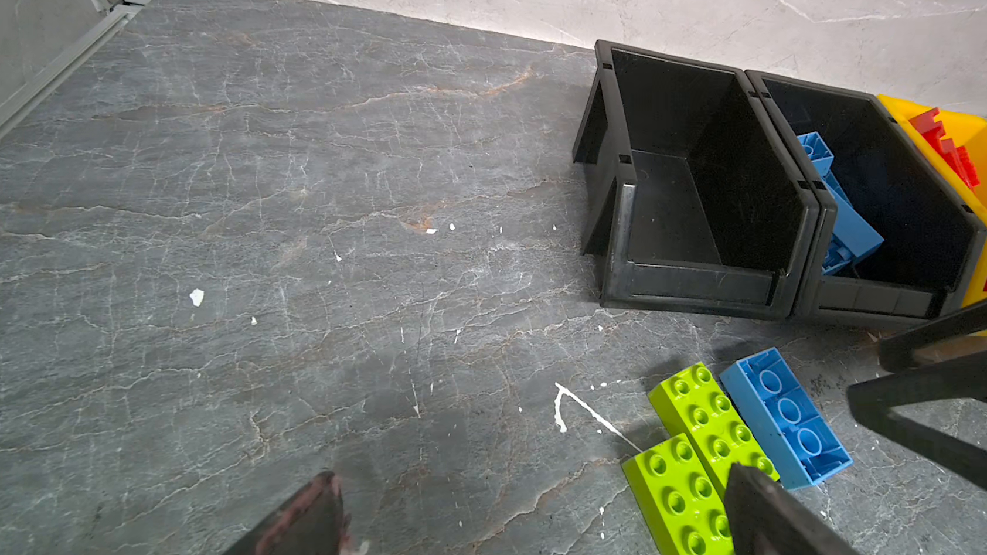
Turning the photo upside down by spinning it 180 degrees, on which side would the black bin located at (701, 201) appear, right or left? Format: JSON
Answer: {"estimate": "left"}
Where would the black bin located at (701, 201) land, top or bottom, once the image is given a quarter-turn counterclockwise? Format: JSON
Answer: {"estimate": "top"}
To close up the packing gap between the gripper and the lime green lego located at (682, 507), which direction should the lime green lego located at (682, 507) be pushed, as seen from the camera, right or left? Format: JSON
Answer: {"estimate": "left"}
